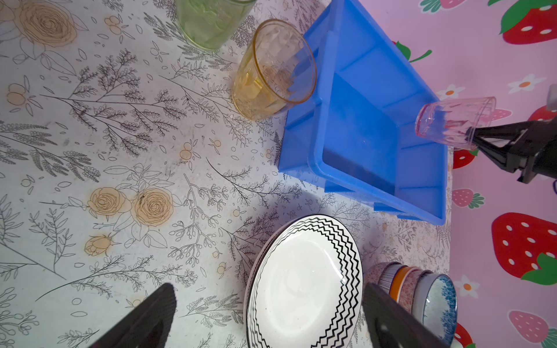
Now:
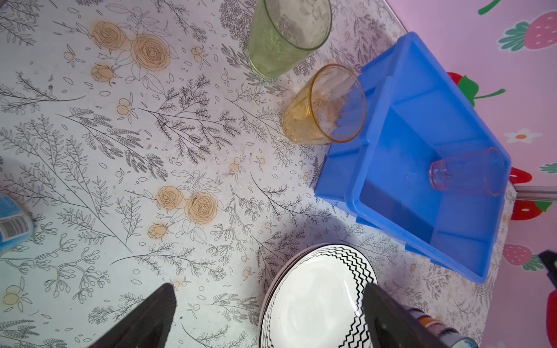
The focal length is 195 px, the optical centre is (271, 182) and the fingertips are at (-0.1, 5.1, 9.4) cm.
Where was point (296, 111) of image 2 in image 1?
[243, 76]
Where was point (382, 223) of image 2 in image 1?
[350, 182]
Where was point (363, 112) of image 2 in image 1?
[313, 69]
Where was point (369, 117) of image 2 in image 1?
[319, 73]
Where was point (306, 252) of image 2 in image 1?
[281, 230]
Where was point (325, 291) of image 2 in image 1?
[308, 266]
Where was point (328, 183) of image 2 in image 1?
[290, 153]
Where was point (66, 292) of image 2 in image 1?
out of view
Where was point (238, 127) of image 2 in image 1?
[183, 108]
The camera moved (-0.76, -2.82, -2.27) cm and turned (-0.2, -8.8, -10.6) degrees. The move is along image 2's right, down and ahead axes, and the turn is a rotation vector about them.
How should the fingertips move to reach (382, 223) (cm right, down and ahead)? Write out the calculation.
Same point in image 1: (350, 182)
Lens distortion: small, but non-square pixels can throw off triangulation
Depth ≈ 24.9 cm
Right of the camera ≈ 14.3 cm
Down from the camera ≈ 4.9 cm
From the fingertips = (right, down, depth) − fingertips = (14.3, 4.9, 24.9) − (-0.1, 5.1, 9.4) = (14.4, -0.2, 15.5) cm
Would closing now pinch that exact spot? no
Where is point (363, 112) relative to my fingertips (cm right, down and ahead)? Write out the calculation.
Same point in image 1: (313, 69)
Lens distortion: small, but non-square pixels can throw off triangulation
Depth ≈ 24.1 cm
Right of the camera ≈ 11.5 cm
Down from the camera ≈ -8.1 cm
From the fingertips = (right, down, depth) − fingertips = (11.5, -8.1, 24.1) − (-0.1, 5.1, 9.4) = (11.6, -13.2, 14.7) cm
Would closing now pinch that exact spot? no
